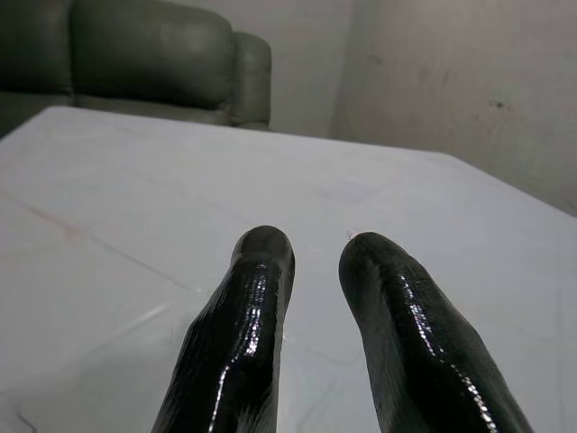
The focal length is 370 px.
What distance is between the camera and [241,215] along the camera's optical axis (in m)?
0.367

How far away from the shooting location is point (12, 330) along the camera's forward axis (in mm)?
194

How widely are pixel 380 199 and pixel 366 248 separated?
0.407 metres

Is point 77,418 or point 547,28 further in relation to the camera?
point 547,28

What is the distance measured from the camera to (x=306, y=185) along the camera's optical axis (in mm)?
481

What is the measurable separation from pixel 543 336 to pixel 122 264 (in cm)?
32.6

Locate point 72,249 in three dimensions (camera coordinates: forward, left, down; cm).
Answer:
(26.7, 16.4, 2.6)

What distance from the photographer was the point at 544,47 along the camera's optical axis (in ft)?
2.618

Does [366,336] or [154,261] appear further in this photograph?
[154,261]

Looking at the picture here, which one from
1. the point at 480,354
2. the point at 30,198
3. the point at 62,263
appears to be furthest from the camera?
the point at 30,198

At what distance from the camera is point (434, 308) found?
6.5 cm

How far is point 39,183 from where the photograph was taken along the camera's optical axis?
350 millimetres

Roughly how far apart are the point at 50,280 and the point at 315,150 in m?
0.626

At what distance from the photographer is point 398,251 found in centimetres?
8.4

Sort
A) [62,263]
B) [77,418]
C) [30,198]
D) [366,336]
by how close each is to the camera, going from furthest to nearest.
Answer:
[30,198]
[62,263]
[77,418]
[366,336]

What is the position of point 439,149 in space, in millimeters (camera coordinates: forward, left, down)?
(986, -397, -177)

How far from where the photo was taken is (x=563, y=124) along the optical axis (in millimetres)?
776

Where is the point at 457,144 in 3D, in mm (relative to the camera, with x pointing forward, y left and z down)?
(933, -423, -179)

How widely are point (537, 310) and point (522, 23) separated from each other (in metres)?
0.790

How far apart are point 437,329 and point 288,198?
36.9cm

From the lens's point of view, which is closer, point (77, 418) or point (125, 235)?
point (77, 418)

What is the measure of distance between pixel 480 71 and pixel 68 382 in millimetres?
1006

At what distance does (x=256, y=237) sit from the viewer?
86 millimetres
